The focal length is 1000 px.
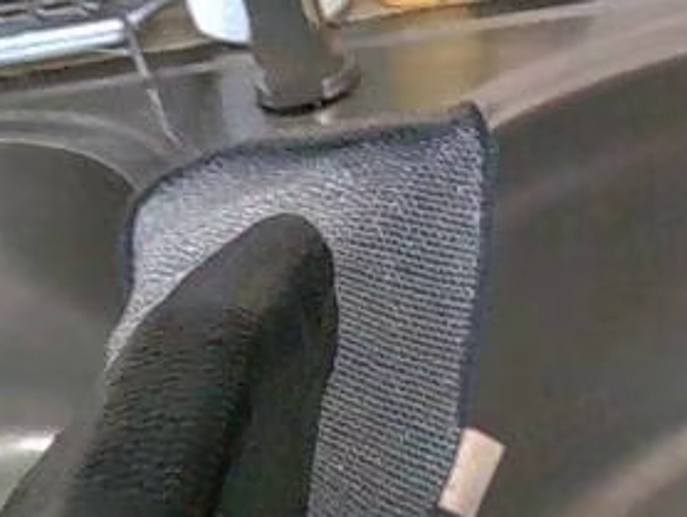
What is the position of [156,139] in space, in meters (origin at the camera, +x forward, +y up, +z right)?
(0.377, 0.044, -0.068)

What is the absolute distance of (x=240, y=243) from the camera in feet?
0.314

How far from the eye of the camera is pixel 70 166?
39.8 cm

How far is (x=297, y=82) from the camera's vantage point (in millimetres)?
324

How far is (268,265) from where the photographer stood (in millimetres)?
87

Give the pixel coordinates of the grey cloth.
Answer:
(349, 312)

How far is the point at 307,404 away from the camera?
89 mm

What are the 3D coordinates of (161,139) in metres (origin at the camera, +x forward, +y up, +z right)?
(0.376, 0.044, -0.066)

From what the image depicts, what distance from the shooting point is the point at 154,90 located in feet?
1.356

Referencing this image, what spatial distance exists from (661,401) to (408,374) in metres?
0.131

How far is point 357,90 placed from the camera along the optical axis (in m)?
0.344

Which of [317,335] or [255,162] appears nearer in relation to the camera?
[317,335]

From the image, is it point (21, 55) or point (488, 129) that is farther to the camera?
point (21, 55)

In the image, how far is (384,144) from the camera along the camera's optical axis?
0.301m

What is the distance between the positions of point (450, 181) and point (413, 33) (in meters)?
0.108

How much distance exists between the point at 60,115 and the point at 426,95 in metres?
0.169

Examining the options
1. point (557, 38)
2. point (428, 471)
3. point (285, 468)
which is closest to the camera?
point (285, 468)
